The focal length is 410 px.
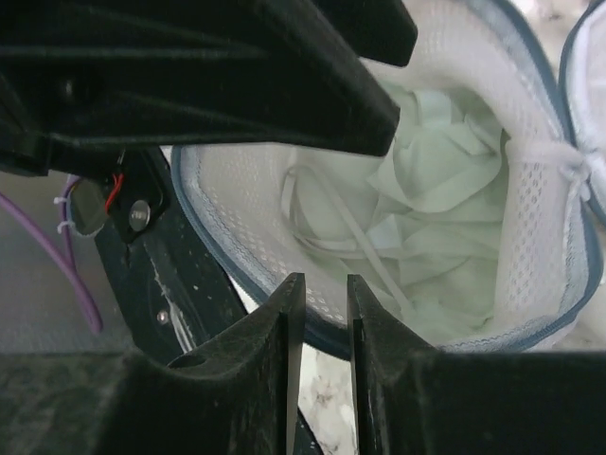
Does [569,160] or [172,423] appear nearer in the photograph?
[172,423]

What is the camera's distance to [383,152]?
0.097m

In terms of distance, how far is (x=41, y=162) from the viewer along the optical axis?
36.7cm

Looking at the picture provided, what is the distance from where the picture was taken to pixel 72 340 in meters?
0.458

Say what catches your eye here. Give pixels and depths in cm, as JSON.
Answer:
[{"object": "pale green-white bra", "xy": [432, 194], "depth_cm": 21.0}]

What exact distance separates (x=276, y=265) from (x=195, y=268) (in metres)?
0.219

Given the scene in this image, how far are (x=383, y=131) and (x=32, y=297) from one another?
552mm

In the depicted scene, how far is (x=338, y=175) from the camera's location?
24.3 centimetres

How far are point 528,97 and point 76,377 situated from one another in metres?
0.174

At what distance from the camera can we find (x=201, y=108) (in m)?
0.094

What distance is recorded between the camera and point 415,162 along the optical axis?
21.4 centimetres

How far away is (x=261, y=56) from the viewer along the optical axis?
0.265 ft

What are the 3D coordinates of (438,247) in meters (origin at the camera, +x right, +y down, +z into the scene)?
(0.072, 0.011, 0.212)

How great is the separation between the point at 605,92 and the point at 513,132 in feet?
0.244

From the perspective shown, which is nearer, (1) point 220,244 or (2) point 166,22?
(2) point 166,22

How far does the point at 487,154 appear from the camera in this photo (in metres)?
0.196

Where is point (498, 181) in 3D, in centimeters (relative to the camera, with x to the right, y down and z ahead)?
(9.7, -2.3, 19.4)

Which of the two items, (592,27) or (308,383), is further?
(308,383)
